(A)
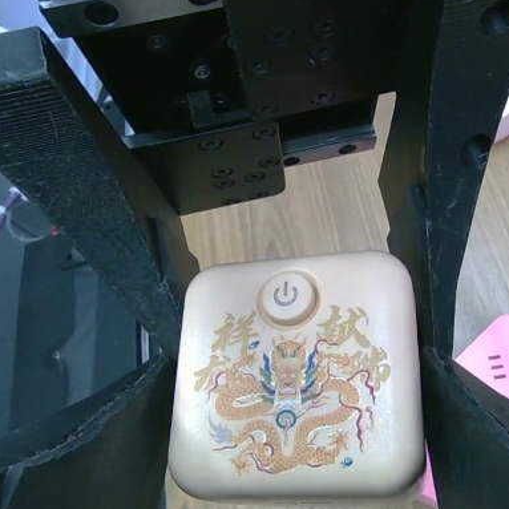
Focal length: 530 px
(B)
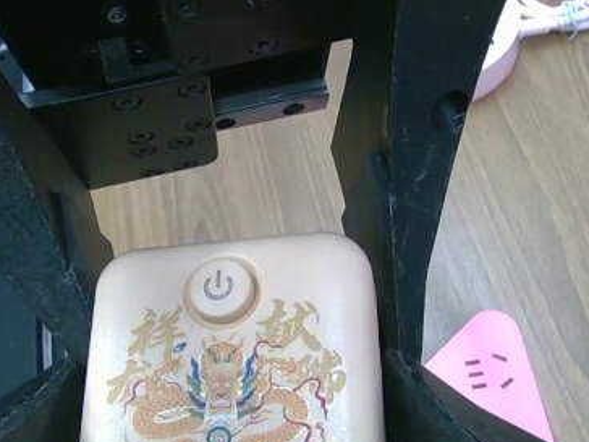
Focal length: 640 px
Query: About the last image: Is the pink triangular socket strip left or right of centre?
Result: right
